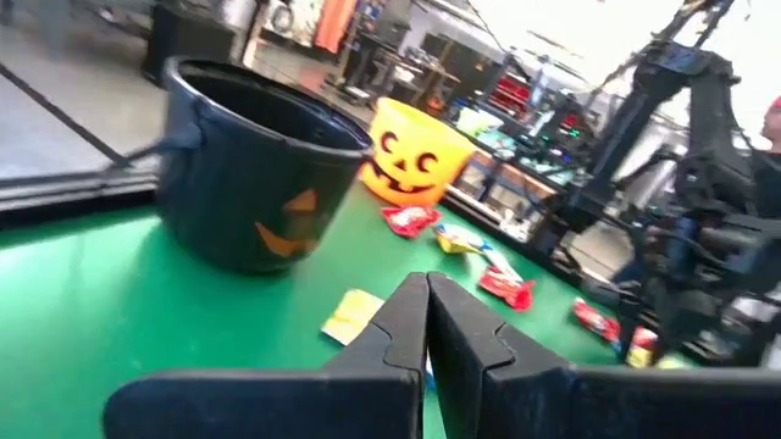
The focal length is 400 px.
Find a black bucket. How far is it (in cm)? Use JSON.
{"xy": [266, 153], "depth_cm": 25.9}
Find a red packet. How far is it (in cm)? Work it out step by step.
Position in the image: (408, 220)
Endpoints: (387, 222), (436, 222)
Span in pixels = 436 - 387 = 49 px
Real span: about 7.3 cm
Distance = focal length * real span / span in pixels = 400 * 7.3 / 49 = 59.6 cm
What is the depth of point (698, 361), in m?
0.658
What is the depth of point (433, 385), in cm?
31.8
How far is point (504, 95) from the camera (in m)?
3.661
